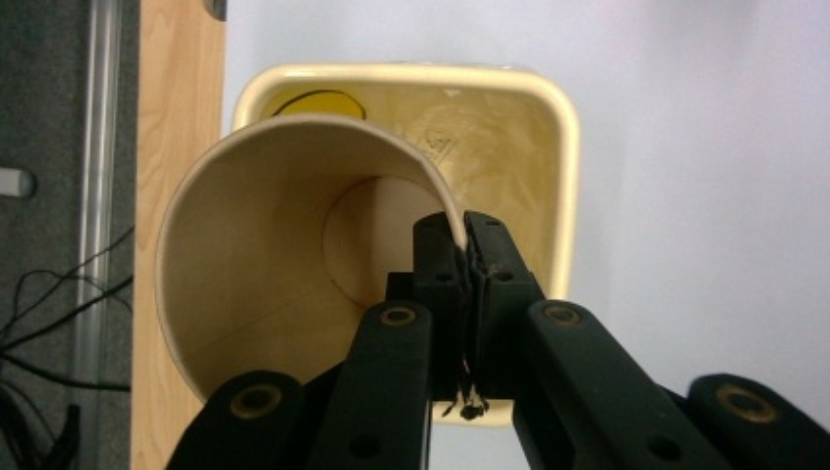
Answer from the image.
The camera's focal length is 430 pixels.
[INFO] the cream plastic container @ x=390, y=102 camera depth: 223 mm
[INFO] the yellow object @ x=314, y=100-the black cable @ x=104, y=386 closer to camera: The yellow object
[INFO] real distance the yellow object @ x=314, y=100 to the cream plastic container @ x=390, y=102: 39 mm
